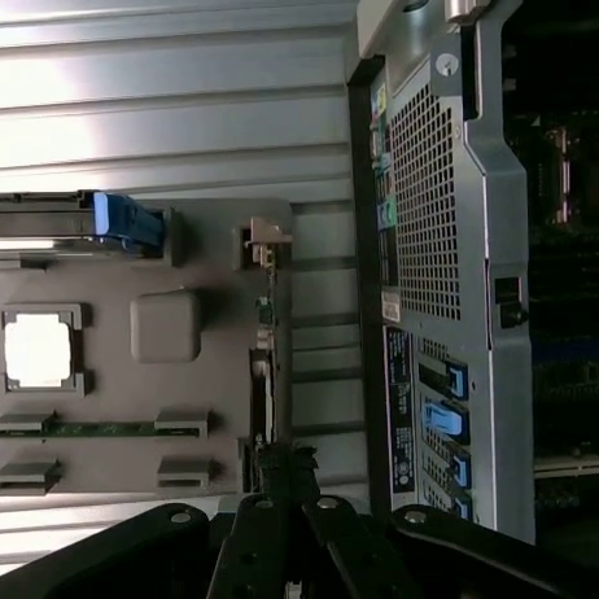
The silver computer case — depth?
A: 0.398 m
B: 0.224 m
B
